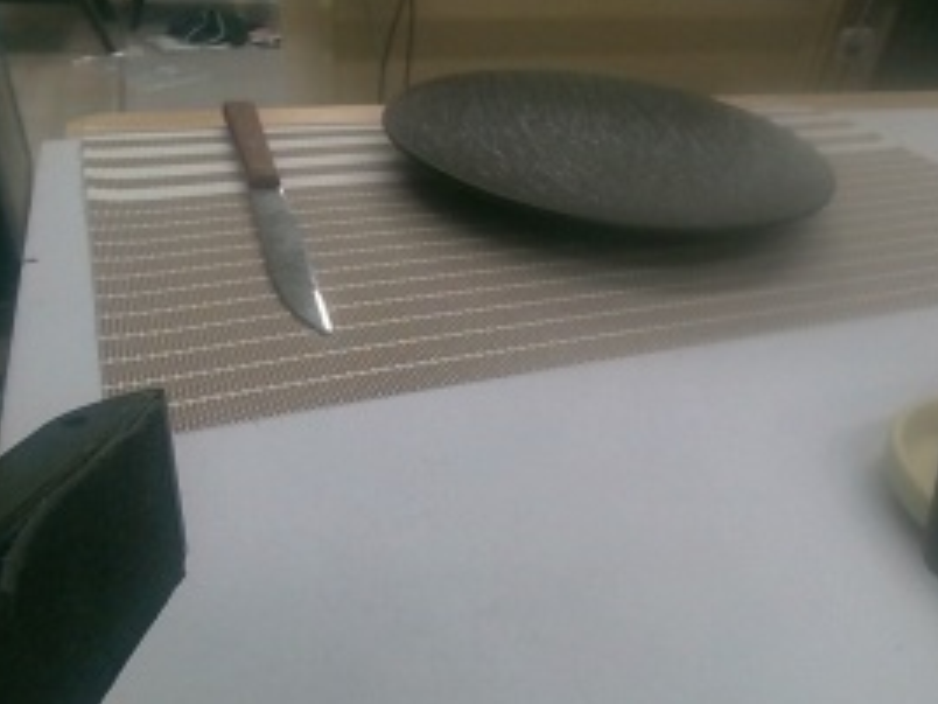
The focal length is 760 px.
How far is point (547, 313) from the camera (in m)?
0.264
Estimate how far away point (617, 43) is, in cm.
165.0
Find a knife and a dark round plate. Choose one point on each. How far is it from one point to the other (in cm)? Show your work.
Knife: pixel (288, 267), depth ≈ 27.0 cm
Dark round plate: pixel (624, 152), depth ≈ 38.2 cm
Difference across the image ≈ 16.2 cm
Depth difference = 38.2 − 27.0 = 11.2 cm
Distance = √(difference across the image² + depth difference²) = √(16.2² + 11.2²) = 19.7 cm
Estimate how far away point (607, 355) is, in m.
0.249
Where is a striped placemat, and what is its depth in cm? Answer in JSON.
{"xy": [474, 292], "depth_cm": 27.1}
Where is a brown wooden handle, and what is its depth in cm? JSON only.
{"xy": [246, 134], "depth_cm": 35.0}
